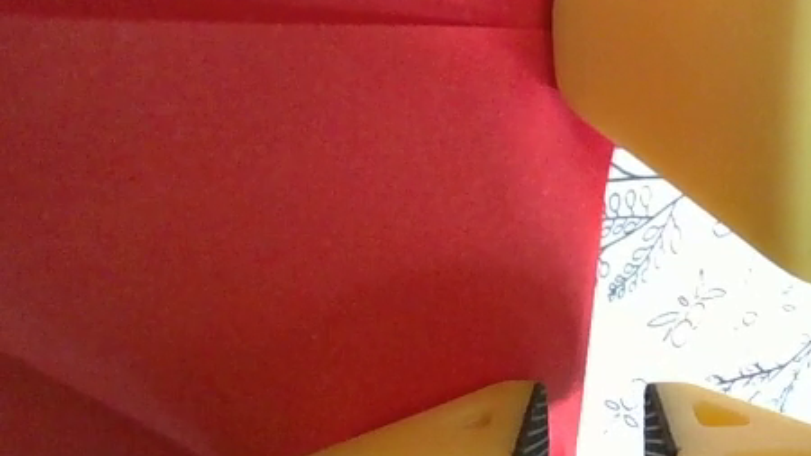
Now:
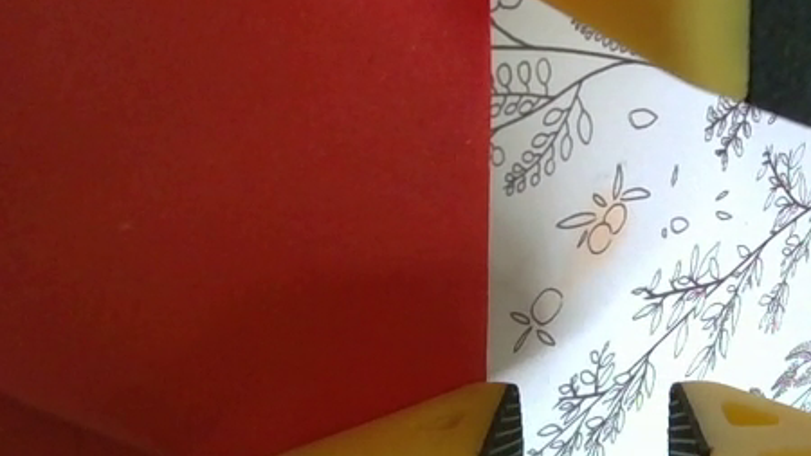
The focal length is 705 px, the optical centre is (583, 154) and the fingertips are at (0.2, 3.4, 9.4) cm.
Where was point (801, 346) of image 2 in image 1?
out of view
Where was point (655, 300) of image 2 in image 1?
[725, 385]
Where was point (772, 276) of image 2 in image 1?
out of view
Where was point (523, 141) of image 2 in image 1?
[625, 255]
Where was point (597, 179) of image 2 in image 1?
[683, 283]
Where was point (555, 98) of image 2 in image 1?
[654, 217]
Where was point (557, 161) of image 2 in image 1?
[651, 270]
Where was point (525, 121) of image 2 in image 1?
[628, 239]
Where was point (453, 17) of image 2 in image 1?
[580, 162]
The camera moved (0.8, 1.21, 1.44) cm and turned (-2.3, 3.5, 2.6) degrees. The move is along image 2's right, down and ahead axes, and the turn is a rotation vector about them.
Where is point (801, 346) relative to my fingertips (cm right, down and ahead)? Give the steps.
Match in image 1: out of view, so can't triangulate
Depth ≈ 17.4 cm
Right of the camera = (x − centre x) × depth ÷ focal length = (801 − 583) × 17.4 ÷ 705 = 5.4 cm
Down from the camera = (y − centre y) × depth ÷ focal length = (346 − 154) × 17.4 ÷ 705 = 4.7 cm
From the fingertips = (right, down, depth) − fingertips = (5.4, 4.7, 17.4) − (0.2, 3.4, 9.4) = (5.2, 1.3, 8.0) cm
Would the fingertips close on that exact spot? no
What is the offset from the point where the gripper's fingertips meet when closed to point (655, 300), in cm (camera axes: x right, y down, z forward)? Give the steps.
Match in image 1: (725, 385)
Lens distortion: small
Without the rotation = (725, 385) rotated by (2.3, -3.5, -2.6) degrees = (689, 346)
Parallax in y = 346 − 300 = 46 px
Pixels from centre = 346 − 154 = 192 px
Depth = (focal length × move down − pixels from centre × move ahead) ÷ parallax = (705 × 1.21 − 192 × 1.44) ÷ 46 = (853.05 − 276.48) ÷ 46 = 576.57 ÷ 46 = 12.5 cm
Right of the camera = (x − centre x) × depth ÷ focal length = (655 − 583) × 12.5 ÷ 705 = 1.3 cm
Down from the camera = (y − centre y) × depth ÷ focal length = (300 − 154) × 12.5 ÷ 705 = 2.6 cm
From the fingertips = (right, down, depth) − fingertips = (1.3, 2.6, 12.5) − (0.2, 3.4, 9.4) = (1.1, -0.8, 3.1) cm
Would the fingertips close on that exact spot? no
